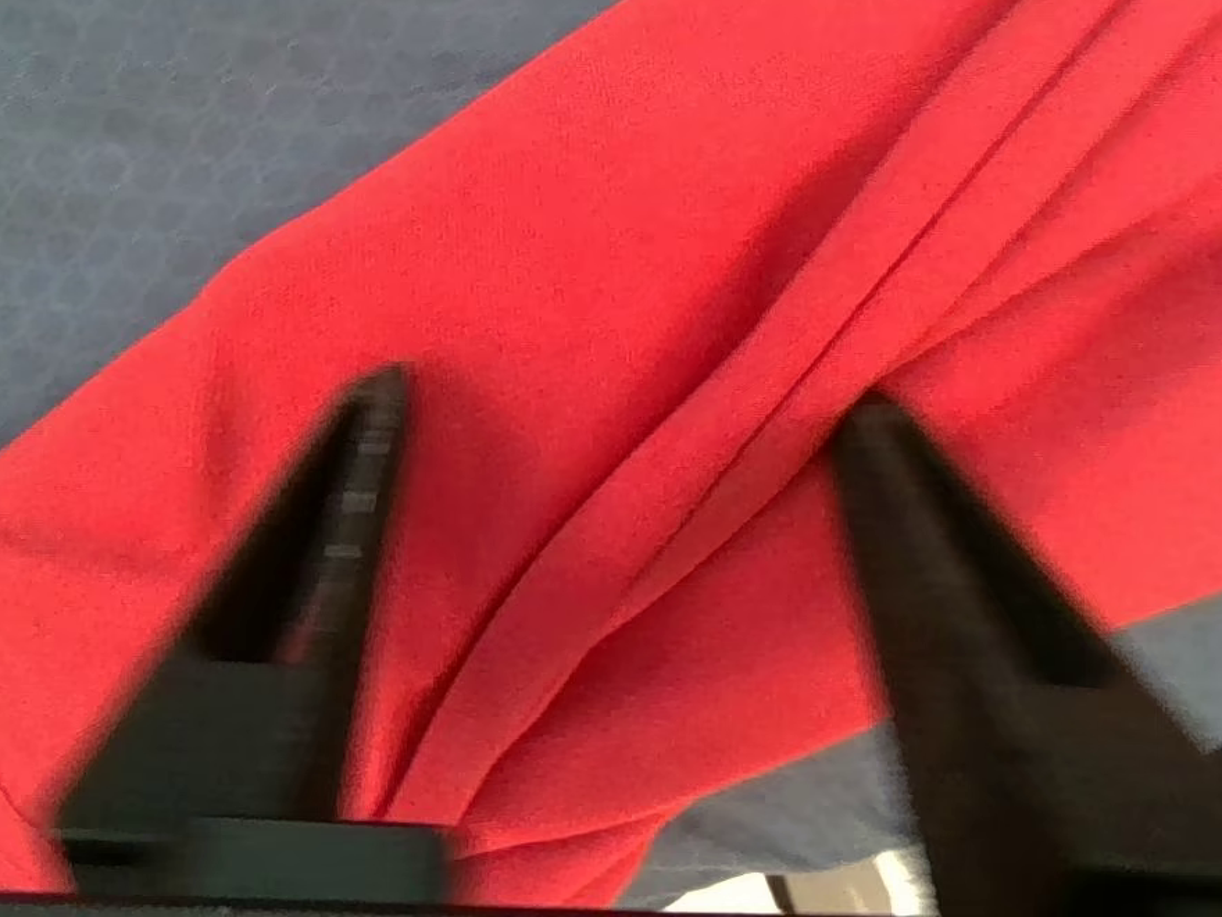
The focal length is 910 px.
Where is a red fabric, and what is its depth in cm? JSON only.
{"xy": [761, 234], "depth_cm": 12.6}
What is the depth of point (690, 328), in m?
0.13
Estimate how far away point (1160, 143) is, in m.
0.11
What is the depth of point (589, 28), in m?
0.12
